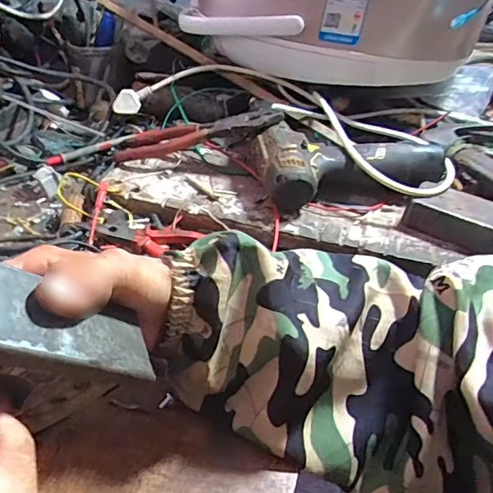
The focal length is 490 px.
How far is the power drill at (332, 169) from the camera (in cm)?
54.1
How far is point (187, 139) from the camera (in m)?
0.574
